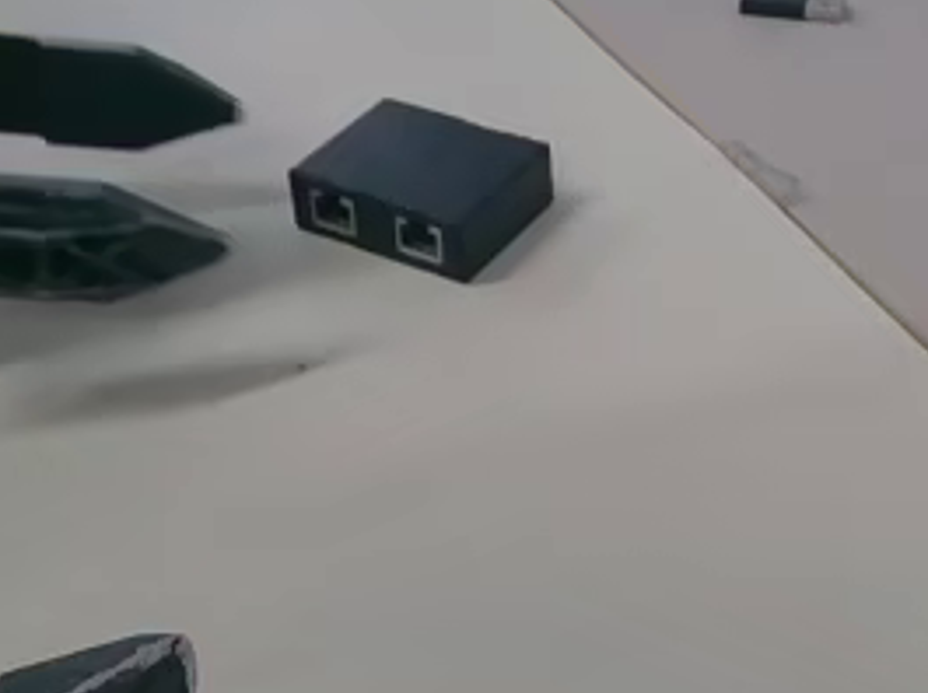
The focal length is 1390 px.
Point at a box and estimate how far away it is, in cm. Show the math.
Location: (421, 187)
Edges: (314, 150), (533, 223)
Size in the image = √((533 − 314)² + (223 − 150)²) = 231 px
True size ≈ 6.0 cm
Depth = focal length × true size / size in the image = 1390 × 6.0 / 231 = 36.1 cm
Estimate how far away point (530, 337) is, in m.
0.330
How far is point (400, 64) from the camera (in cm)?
42.7
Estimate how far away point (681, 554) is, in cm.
27.7
